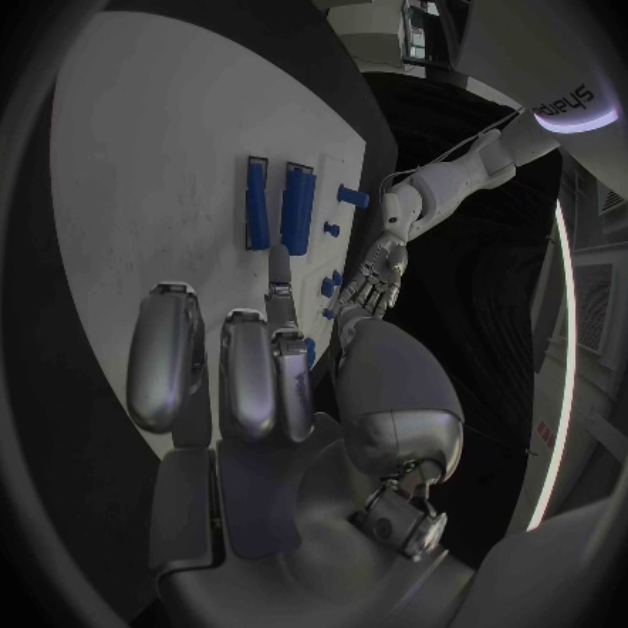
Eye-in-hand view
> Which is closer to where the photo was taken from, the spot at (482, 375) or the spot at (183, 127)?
spot at (183, 127)
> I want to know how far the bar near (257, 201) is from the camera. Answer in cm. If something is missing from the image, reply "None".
12.6
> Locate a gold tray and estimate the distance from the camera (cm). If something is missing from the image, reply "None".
None
